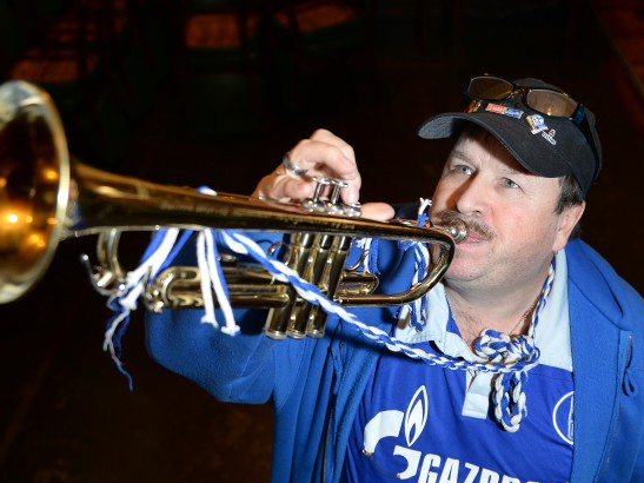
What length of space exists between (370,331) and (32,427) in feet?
8.18

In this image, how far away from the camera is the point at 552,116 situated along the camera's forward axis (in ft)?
4.82

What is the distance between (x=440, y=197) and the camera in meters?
1.52

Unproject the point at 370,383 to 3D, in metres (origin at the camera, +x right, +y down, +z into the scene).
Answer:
(0.11, 0.33, 1.53)

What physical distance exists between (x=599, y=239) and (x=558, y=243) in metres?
2.83

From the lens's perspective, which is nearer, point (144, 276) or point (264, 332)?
point (144, 276)

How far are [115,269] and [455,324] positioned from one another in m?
0.86

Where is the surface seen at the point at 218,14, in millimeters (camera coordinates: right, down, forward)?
(-826, -1801, 5289)

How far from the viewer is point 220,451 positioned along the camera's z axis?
3.04m

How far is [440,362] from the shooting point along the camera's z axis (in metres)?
1.44

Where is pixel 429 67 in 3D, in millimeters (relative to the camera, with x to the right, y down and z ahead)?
(955, -1549, 5964)

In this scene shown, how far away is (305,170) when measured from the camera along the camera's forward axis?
1312mm

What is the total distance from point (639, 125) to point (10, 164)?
516 cm

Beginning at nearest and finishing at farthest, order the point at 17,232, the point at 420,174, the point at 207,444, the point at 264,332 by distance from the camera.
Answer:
the point at 17,232 → the point at 264,332 → the point at 207,444 → the point at 420,174

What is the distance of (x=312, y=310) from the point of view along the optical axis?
1159 millimetres

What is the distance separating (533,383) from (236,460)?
1866 millimetres

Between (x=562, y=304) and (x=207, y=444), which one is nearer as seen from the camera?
(x=562, y=304)

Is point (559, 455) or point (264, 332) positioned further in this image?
point (559, 455)

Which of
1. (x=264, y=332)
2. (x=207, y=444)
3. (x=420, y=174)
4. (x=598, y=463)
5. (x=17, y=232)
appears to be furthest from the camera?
(x=420, y=174)

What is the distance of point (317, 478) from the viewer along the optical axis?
166cm

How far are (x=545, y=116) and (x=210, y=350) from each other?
0.88 meters

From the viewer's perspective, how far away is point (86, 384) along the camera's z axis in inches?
132

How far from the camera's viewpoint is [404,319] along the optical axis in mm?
1516
